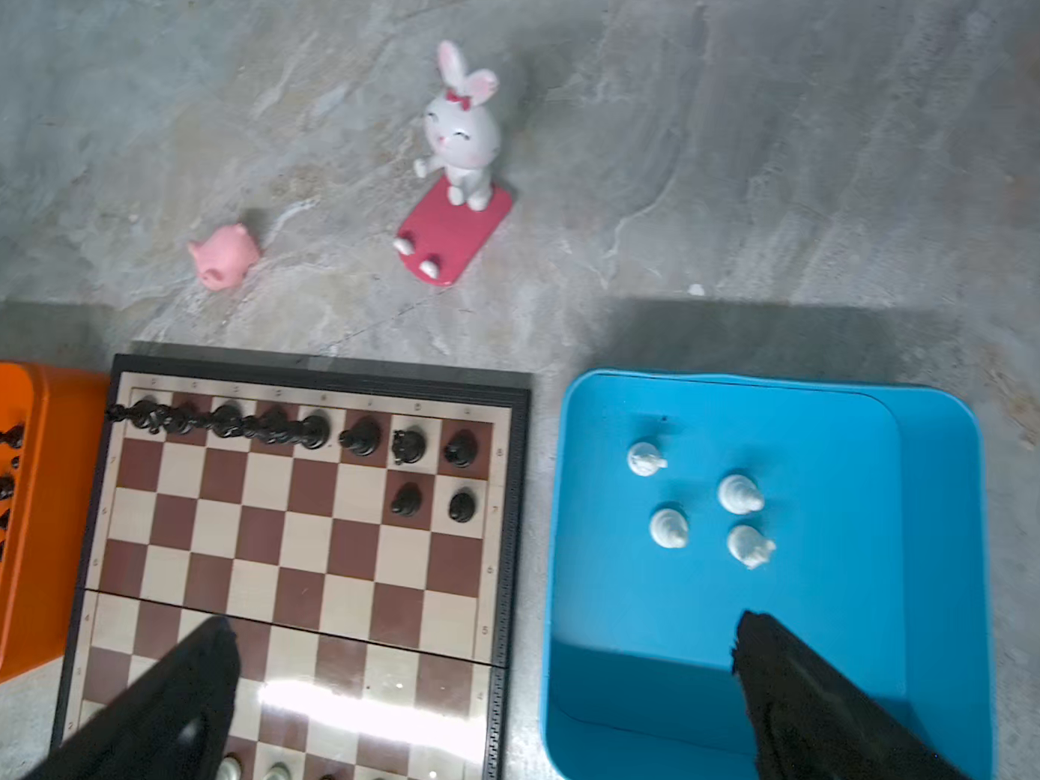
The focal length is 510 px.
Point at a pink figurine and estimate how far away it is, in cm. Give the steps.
Pixel: (226, 254)
Opposite edges: (197, 271), (255, 244)
Size in pixels = √((255 − 197)² + (271 − 244)²) = 64 px
Actual size ≈ 4.1 cm
Depth = focal length × actual size ÷ size in pixels = 510 × 4.1 ÷ 64 = 32.7 cm
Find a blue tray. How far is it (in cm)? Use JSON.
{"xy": [861, 460], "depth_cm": 27.6}
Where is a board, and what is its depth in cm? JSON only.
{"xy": [256, 532], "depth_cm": 31.4}
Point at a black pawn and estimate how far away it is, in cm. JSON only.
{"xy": [406, 503], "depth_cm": 28.7}
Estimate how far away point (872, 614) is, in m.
0.264
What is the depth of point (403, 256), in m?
0.326
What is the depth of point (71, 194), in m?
0.392
